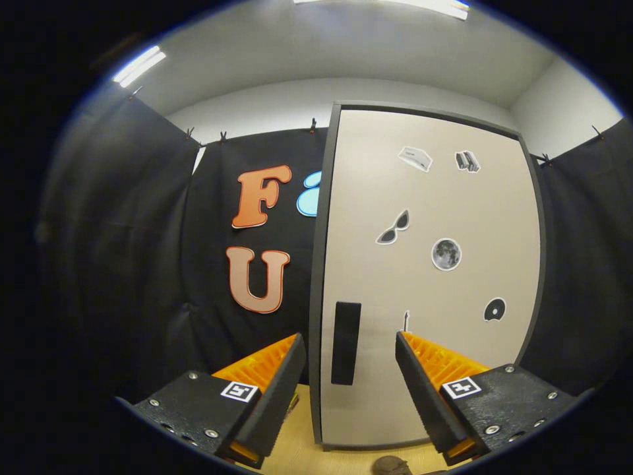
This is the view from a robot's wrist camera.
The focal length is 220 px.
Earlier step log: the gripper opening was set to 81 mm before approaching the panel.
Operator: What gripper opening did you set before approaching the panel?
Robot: I set the gripper opening to 81 mm.
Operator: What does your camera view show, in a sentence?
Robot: My gripper is facing a pale, dark-framed panel with small pictures stuck on it, with black curtains around it.
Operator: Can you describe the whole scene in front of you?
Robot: I see a large pale panel with a dark frame and a black vertical strip, decorated with small pictures such as sunglasses and a moon. Behind it hang black curtains with a colourful F and U on them and part of a blue shape. My two gripper fingers, with orange inner parts and square black-and-white markers, reach in from the bottom.
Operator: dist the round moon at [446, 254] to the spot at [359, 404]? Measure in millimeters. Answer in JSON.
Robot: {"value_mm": 285}
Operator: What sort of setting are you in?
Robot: An indoor space hung with black curtains
